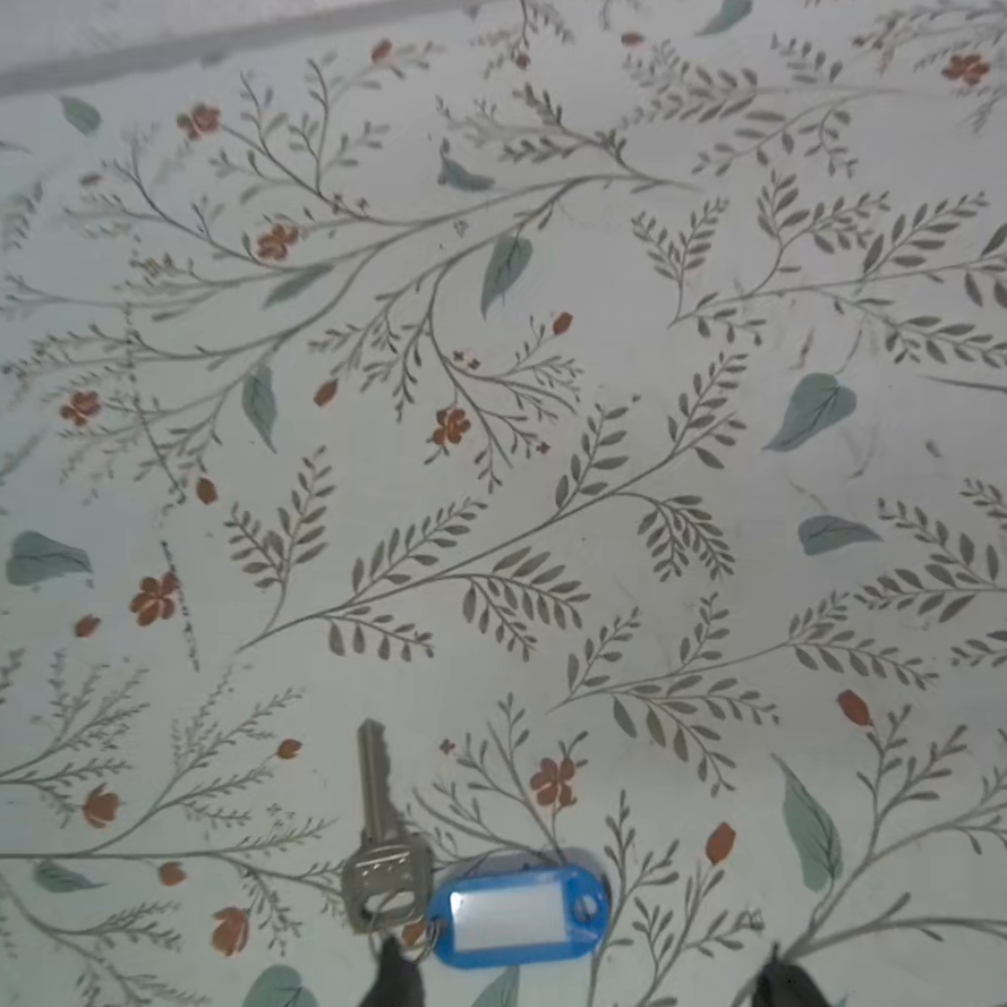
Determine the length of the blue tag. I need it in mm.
Maybe 47 millimeters.
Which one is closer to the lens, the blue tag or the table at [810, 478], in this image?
The blue tag is closer to the camera.
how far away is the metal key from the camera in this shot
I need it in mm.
The metal key sits about 213 millimeters away.
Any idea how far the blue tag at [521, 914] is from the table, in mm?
Straight line: 143 millimeters.
